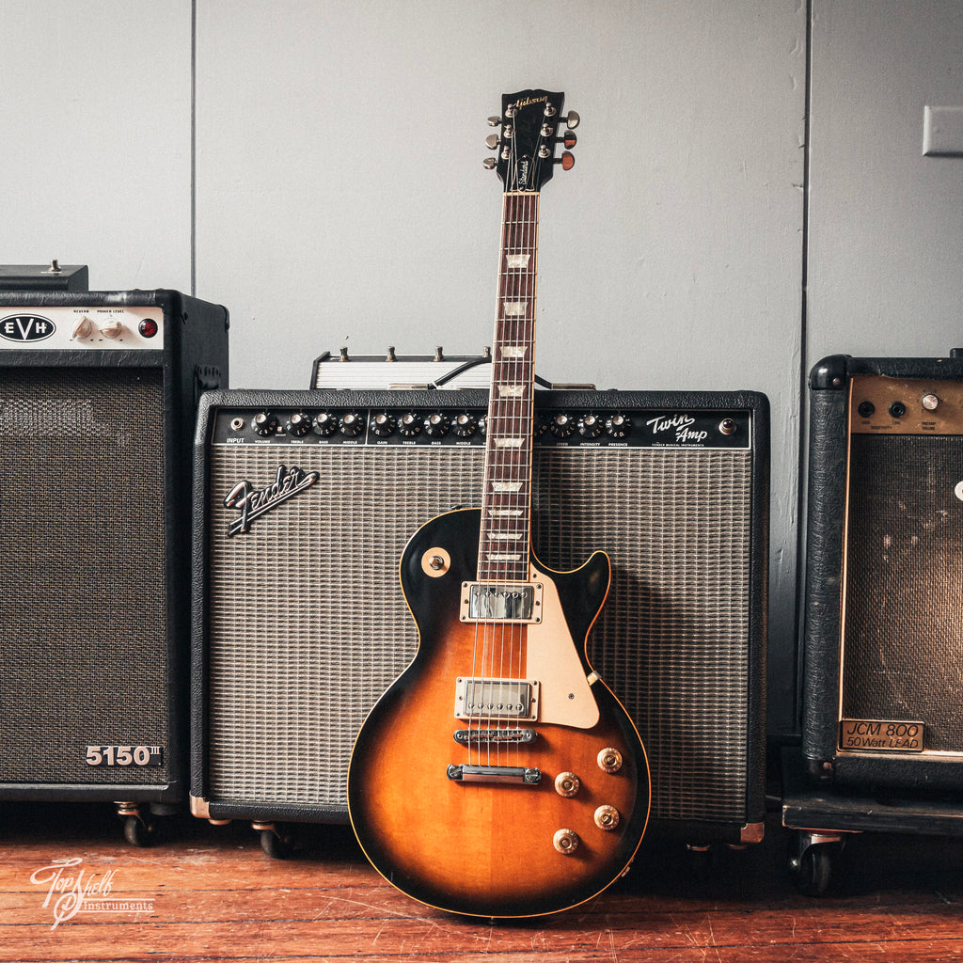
How far is the sunburst electric guitar @ (x=504, y=651) to the 5150 iii badge @ (x=124, y=755)? Reply in plain English.
Straight-line distance, the sunburst electric guitar @ (x=504, y=651) to the 5150 iii badge @ (x=124, y=755): 0.52 m.
Quick question, how long is the fender logo badge @ (x=265, y=496)? Use a full sentence.
Measured end to end, the fender logo badge @ (x=265, y=496) is approximately 0.13 m.
Bigger in real life: the 5150 iii badge @ (x=124, y=755) or the sunburst electric guitar @ (x=504, y=651)? Use a full sentence.
Out of the 5150 iii badge @ (x=124, y=755) and the sunburst electric guitar @ (x=504, y=651), the one that is bigger in person is the sunburst electric guitar.
Say the depth of the sunburst electric guitar @ (x=504, y=651). Use a full sentence.
The z-distance from the camera to the sunburst electric guitar @ (x=504, y=651) is 1.39 m.
